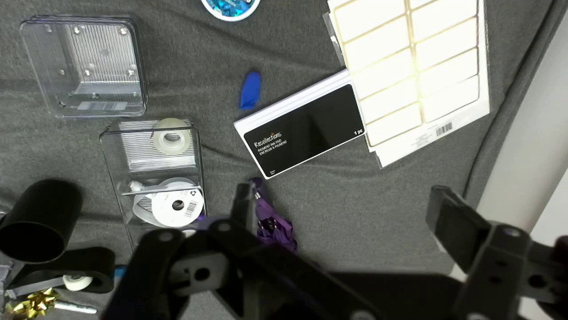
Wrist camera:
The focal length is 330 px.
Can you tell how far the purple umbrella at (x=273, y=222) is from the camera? 592 mm
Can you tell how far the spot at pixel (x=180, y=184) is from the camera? 517 mm
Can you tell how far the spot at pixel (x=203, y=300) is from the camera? 729 mm
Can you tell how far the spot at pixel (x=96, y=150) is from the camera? 486 mm
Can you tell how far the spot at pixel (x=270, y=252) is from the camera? 95 mm
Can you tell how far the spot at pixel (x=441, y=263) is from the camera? 819 mm
